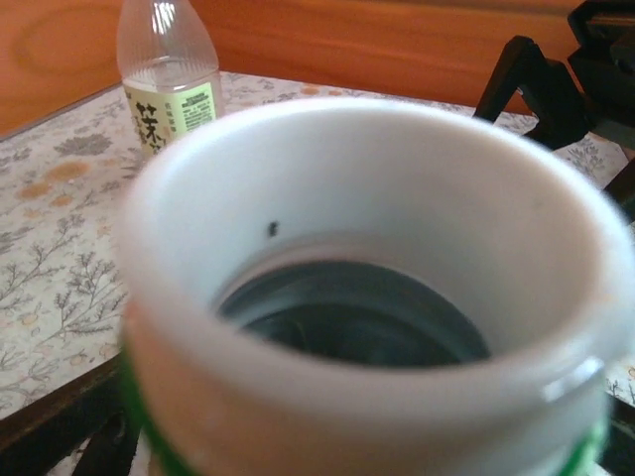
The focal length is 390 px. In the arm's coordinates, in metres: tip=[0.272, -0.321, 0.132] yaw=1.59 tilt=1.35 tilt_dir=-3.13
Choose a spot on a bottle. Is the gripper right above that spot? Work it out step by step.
Bottle: pixel (166, 52)
Going straight down, the gripper lands: below the image
Offset right in the image ≈ -0.105 m
Offset up in the image ≈ 0.224 m
Image right, in the arm's axes = (cos(yaw), sin(yaw)) = (cos(1.59), sin(1.59)) = (-0.019, 1.000)
Image up, in the arm's axes = (-sin(yaw), cos(yaw)) = (-1.000, -0.019)
Move = offset right · image right + offset up · image up = -0.105 · (-0.019, 1.000) + 0.224 · (-1.000, -0.019) = (-0.222, -0.109) m
New position = tip + move = (0.272, -0.321) + (-0.222, -0.109) = (0.050, -0.430) m
Length of the move = √((-0.222)² + (-0.109)²) = 0.247 m
Lined up (within 0.02 m)? 0.247 ≥ 0.02, so no
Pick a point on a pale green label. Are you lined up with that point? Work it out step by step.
Pale green label: pixel (164, 116)
Going straight down, the gripper lands: below the image
Offset right in the image ≈ -0.112 m
Offset up in the image ≈ 0.212 m
Image right, in the arm's axes = (cos(yaw), sin(yaw)) = (cos(1.59), sin(1.59)) = (-0.019, 1.000)
Image up, in the arm's axes = (-sin(yaw), cos(yaw)) = (-1.000, -0.019)
Move = offset right · image right + offset up · image up = -0.112 · (-0.019, 1.000) + 0.212 · (-1.000, -0.019) = (-0.210, -0.116) m
New position = tip + move = (0.272, -0.321) + (-0.210, -0.116) = (0.062, -0.437) m
Length of the move = √((-0.210)² + (-0.116)²) = 0.240 m
Lined up (within 0.02 m)? 0.240 ≥ 0.02, so no
